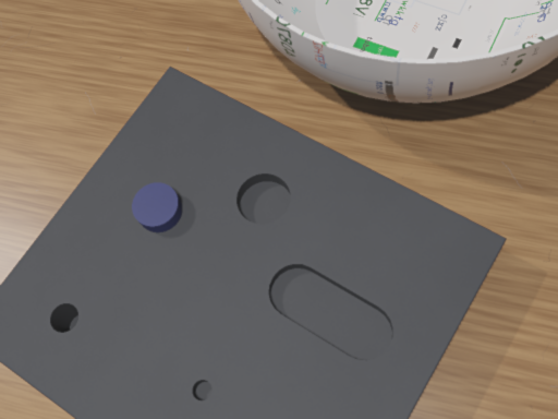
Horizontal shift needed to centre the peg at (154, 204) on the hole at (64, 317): 2.1in
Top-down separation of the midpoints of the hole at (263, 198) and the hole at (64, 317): 3.5in
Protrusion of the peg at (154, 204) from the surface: 0.3in
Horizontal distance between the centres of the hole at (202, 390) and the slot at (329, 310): 2.1in
